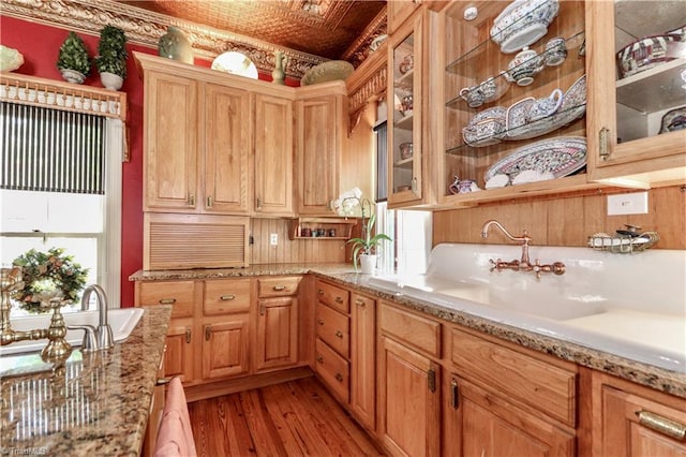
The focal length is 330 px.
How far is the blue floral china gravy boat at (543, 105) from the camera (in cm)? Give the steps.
Opposite edges: (528, 115), (563, 96)
Real size ≈ 16.7 cm
Apparent size = sqrt((563 - 528)^2 + (115 - 96)^2) = 40 px
Distance from the camera = focal length * real size / apparent size = 330 * 16.7 / 40 = 137.8 cm
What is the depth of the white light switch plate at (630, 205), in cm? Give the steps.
Opposite edges: (606, 205), (648, 202)
Real size ≈ 15.4 cm
Apparent size = sqrt((648 - 606)^2 + (205 - 202)^2) = 42 px
Distance from the camera = focal length * real size / apparent size = 330 * 15.4 / 42 = 121.0 cm
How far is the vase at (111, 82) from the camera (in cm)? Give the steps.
Opposite edges: (100, 80), (124, 80)
Real size ≈ 18.2 cm
Apparent size = 124 - 100 = 24 px
Distance from the camera = focal length * real size / apparent size = 330 * 18.2 / 24 = 250.2 cm
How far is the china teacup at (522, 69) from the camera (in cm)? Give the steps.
Opposite edges: (534, 50), (509, 82)
Real size ≈ 18.4 cm
Apparent size = sqrt((534 - 509)^2 + (82 - 50)^2) = 41 px
Distance from the camera = focal length * real size / apparent size = 330 * 18.4 / 41 = 148.1 cm
